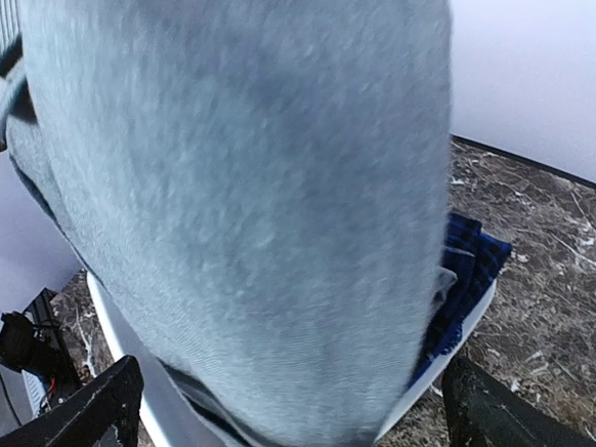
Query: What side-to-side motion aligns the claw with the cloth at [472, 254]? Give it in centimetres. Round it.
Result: right: 11 cm
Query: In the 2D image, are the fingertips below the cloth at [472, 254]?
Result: yes
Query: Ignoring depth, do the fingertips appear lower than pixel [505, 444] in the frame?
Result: no
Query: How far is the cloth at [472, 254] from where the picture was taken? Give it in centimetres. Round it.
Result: 19 cm
